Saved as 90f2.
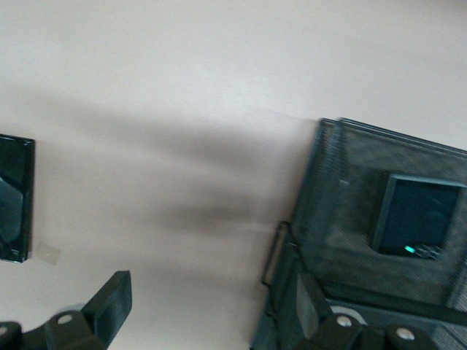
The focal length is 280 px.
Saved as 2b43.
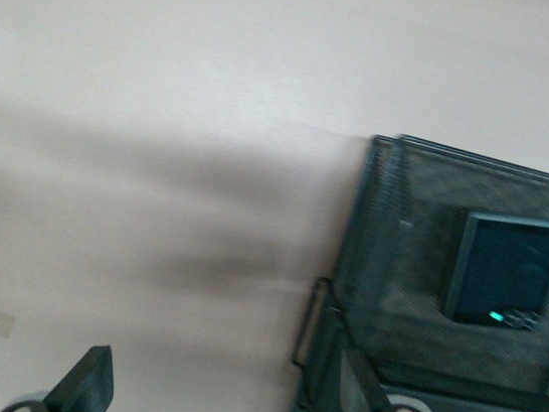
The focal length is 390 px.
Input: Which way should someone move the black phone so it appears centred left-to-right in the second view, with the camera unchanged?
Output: Left.
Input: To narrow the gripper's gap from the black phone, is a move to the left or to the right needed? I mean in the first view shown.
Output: Right.
